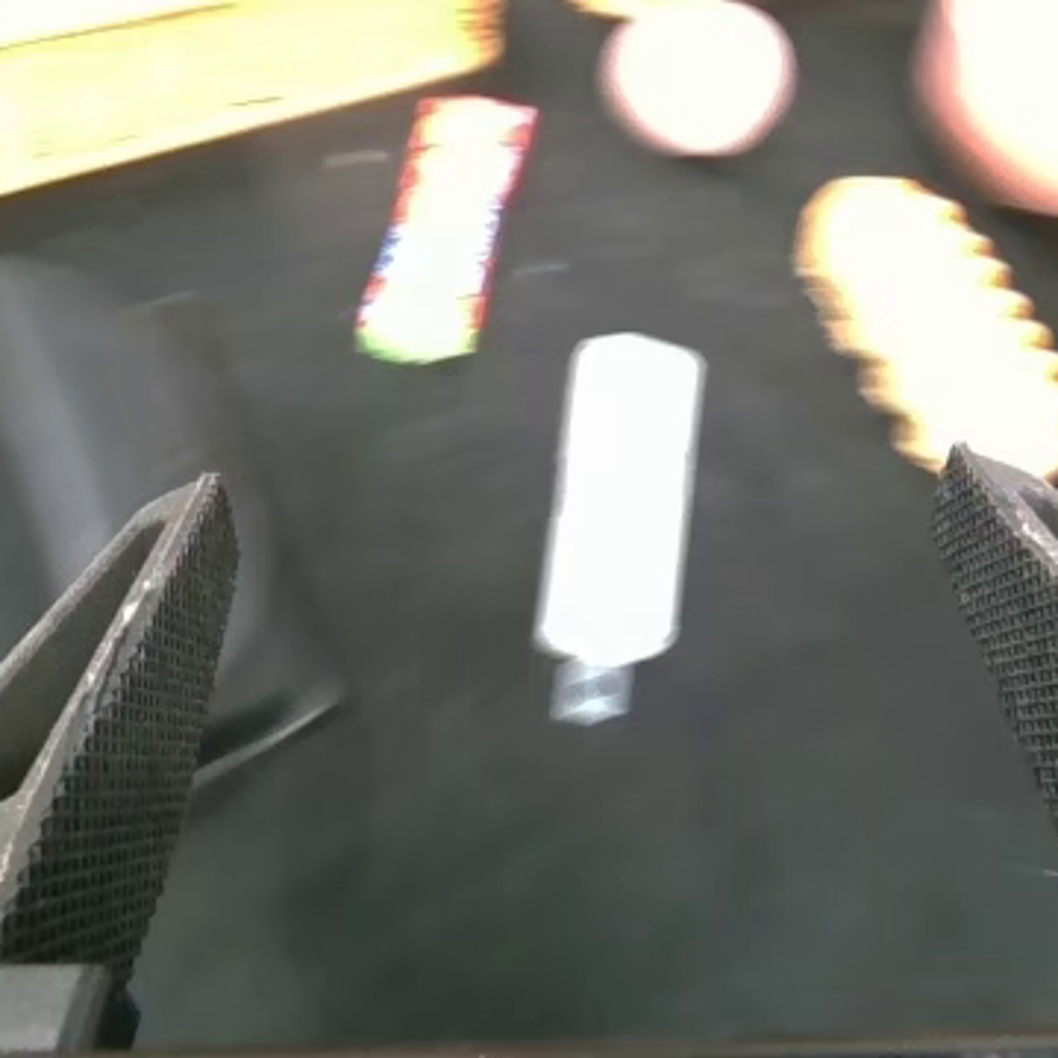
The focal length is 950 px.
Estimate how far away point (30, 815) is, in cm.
7.3
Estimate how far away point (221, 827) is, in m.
0.264
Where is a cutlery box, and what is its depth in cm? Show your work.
Pixel: (621, 492)
Edge pixels: (551, 523), (689, 538)
Size in the image = √((689 − 551)² + (538 − 523)²) = 139 px
True size ≈ 5.1 cm
Depth = focal length × true size ÷ size in the image = 950 × 5.1 ÷ 139 = 34.9 cm
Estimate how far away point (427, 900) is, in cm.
26.7
